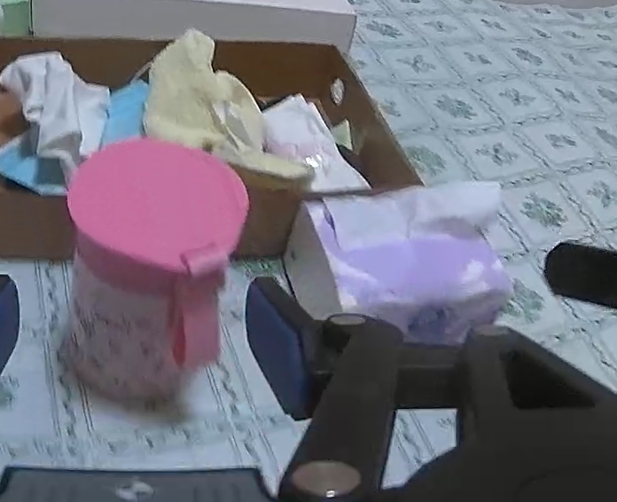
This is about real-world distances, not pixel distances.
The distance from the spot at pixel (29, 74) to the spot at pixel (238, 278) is 22.5 centimetres.
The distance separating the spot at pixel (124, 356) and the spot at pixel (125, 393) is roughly 3.8 centimetres.
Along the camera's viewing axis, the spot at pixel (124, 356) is 35.4 centimetres out.
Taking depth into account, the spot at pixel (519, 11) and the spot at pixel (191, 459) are 89.4 centimetres apart.
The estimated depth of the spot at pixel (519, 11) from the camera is 99.0 centimetres.
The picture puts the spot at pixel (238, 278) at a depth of 47.9 centimetres.
